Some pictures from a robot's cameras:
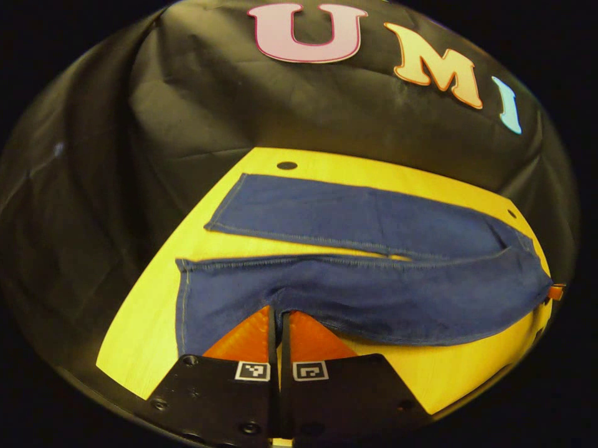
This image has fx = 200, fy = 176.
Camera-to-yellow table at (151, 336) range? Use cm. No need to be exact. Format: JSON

{"value_cm": 14}

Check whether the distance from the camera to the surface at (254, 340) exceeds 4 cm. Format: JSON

{"value": true}

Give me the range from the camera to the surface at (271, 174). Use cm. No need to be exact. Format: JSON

{"value_cm": 45}

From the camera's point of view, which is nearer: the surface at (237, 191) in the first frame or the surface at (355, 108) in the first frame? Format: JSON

{"value": "surface at (237, 191) in the first frame"}

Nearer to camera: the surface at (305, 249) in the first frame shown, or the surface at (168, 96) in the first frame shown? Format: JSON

{"value": "surface at (305, 249) in the first frame shown"}

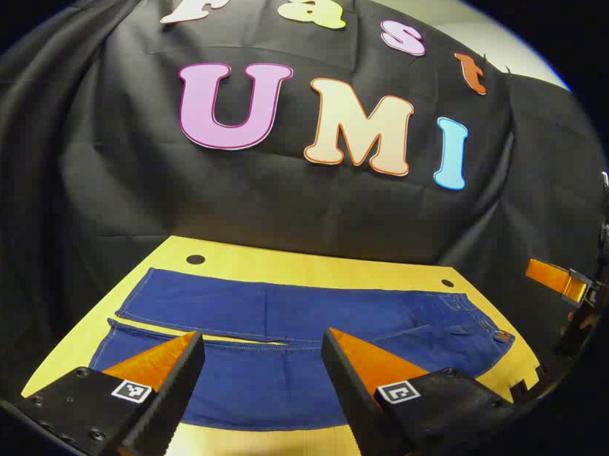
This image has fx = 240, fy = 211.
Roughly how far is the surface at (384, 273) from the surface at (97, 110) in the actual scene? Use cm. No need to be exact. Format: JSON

{"value_cm": 110}

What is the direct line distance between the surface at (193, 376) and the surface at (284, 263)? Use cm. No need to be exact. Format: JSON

{"value_cm": 58}

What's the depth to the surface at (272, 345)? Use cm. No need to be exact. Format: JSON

{"value_cm": 36}

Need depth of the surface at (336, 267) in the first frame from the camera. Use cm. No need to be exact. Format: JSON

{"value_cm": 24}

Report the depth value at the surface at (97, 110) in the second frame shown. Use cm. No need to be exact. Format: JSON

{"value_cm": 43}

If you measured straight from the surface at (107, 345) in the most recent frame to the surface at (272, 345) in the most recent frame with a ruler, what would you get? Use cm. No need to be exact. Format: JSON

{"value_cm": 29}

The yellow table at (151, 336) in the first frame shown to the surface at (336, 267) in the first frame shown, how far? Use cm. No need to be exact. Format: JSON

{"value_cm": 25}

